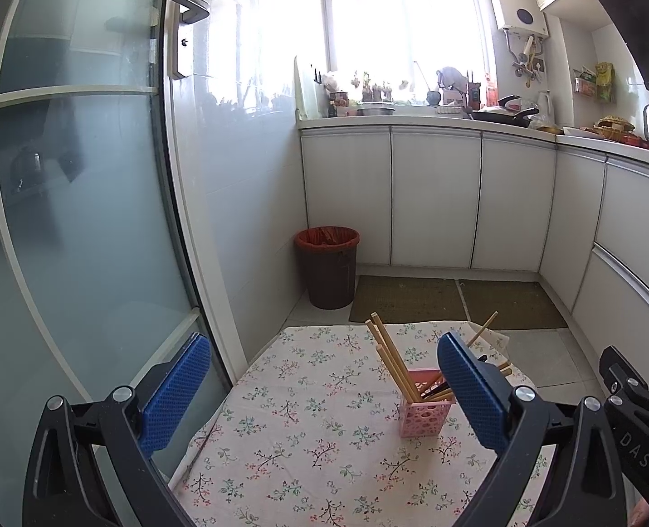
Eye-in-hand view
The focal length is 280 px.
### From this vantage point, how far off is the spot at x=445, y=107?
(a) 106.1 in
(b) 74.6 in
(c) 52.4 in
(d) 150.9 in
(c)

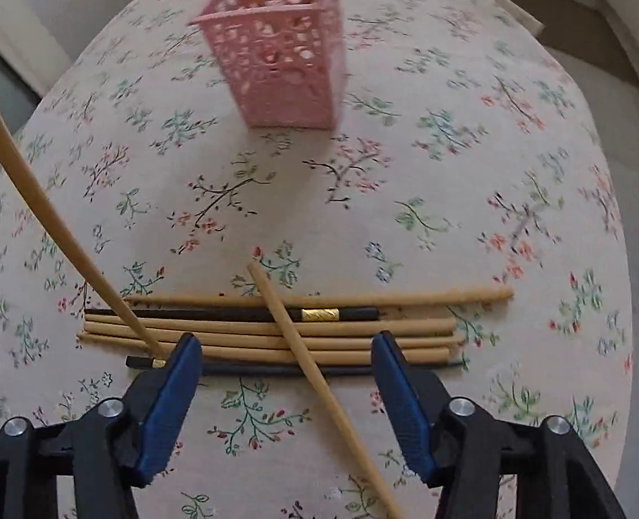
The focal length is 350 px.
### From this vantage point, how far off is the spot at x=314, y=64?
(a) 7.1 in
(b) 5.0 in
(a)

